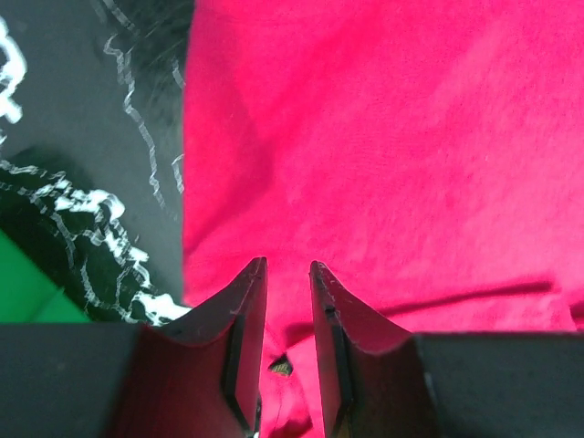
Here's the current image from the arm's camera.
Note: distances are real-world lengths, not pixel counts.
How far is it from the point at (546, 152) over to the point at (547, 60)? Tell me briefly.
43mm
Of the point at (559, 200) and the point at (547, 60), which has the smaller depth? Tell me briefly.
Should be the point at (547, 60).
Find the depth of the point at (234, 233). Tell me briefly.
Looks like 182mm.
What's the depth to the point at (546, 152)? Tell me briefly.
168mm, roughly.
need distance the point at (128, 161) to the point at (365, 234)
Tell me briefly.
About 120mm, straight-line.
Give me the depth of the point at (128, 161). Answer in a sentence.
That's 162mm.
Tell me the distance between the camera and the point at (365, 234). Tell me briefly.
Looks like 185mm.
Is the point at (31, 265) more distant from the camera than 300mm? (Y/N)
N
